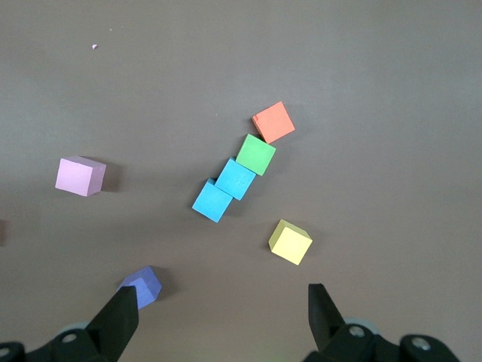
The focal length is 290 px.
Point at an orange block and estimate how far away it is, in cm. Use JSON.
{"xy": [273, 124], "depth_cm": 54.2}
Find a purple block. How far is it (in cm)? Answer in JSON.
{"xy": [147, 286], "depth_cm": 59.1}
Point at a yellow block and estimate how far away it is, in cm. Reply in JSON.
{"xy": [290, 241], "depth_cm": 57.8}
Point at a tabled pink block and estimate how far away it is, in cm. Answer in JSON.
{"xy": [80, 175], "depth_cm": 54.6}
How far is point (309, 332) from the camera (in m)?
0.682
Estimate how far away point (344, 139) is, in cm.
61.1
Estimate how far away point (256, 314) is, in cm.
67.1
